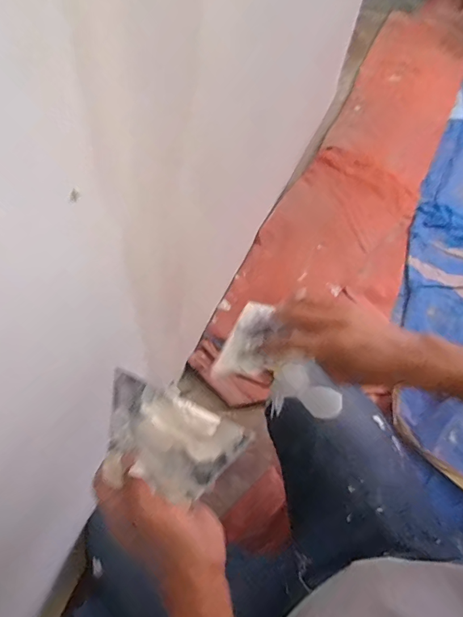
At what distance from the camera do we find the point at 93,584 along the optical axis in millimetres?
518

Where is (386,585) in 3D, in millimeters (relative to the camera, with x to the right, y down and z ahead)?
(149, 269, 399)

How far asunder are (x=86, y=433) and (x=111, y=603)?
24.6cm

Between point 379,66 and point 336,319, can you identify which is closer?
point 336,319

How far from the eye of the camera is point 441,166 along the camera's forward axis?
1430 mm

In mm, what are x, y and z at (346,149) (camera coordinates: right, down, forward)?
(369, -509, 1422)

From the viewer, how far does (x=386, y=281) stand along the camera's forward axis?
1161mm

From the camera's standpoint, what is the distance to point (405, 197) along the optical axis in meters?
1.324

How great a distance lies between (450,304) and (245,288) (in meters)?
0.535

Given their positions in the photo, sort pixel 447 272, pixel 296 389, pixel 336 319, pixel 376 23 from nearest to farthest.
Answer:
1. pixel 336 319
2. pixel 296 389
3. pixel 447 272
4. pixel 376 23

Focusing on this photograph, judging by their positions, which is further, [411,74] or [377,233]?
[411,74]

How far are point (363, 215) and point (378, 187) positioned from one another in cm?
12.3

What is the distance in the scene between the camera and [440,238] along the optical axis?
1.255 m

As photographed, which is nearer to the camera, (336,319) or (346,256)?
(336,319)

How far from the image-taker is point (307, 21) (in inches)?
62.47

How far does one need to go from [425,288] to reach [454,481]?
50.6cm

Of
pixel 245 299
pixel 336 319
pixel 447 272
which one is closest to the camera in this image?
pixel 336 319

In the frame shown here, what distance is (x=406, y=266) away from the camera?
119.2 cm

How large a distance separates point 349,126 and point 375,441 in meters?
1.133

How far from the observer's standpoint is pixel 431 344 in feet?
1.400

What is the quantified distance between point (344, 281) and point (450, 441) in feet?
1.492

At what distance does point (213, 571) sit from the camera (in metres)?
0.333

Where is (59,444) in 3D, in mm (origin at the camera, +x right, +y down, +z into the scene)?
(-190, 151, 442)
